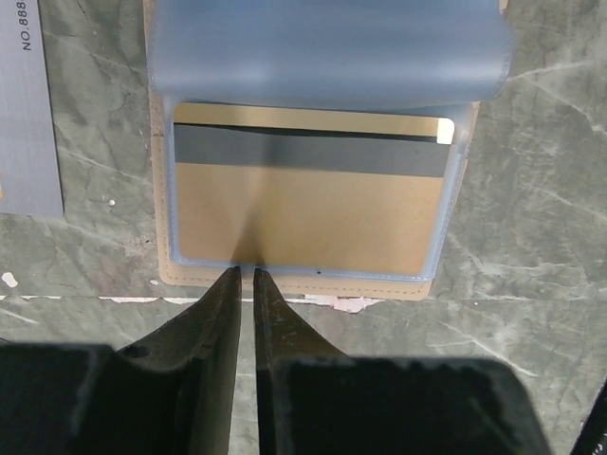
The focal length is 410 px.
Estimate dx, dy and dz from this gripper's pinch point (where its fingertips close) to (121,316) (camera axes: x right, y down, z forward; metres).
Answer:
(-0.057, 0.019, 0.019)

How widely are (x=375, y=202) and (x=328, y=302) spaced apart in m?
0.051

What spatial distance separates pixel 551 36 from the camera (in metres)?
0.129

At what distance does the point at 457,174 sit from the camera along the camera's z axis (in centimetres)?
13.8

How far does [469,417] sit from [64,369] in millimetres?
32

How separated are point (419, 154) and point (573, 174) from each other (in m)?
0.059

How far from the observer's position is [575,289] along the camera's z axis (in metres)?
0.170

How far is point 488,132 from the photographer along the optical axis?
14.1 centimetres

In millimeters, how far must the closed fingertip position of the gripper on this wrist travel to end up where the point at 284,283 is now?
15

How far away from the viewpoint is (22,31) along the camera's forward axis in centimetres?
11.9

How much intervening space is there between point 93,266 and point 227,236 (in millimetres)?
60

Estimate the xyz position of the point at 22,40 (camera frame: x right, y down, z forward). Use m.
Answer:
(-0.088, -0.059, 0.120)

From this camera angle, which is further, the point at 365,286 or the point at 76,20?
the point at 365,286

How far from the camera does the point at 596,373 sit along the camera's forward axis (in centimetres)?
19.0

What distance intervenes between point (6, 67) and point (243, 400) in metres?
0.165

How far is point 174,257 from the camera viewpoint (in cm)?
14.8

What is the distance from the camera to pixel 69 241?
0.151 m

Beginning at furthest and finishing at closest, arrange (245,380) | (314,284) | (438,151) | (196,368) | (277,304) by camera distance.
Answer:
(245,380) → (314,284) → (438,151) → (277,304) → (196,368)

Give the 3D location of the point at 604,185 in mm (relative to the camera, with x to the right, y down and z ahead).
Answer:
(104, -15, 151)

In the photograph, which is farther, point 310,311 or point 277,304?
point 310,311

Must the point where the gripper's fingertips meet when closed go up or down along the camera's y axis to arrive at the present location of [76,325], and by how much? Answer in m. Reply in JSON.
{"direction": "down", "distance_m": 0.024}

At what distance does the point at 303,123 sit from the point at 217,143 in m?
0.027

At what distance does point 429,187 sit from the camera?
0.136 m

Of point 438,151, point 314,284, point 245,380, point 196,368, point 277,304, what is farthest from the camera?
point 245,380

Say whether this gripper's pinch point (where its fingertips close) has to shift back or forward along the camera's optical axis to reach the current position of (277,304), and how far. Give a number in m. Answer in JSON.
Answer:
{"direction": "back", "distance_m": 0.043}

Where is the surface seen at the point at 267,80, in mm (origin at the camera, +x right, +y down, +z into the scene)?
(-10, -42, 116)

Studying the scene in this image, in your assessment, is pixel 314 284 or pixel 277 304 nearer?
pixel 277 304
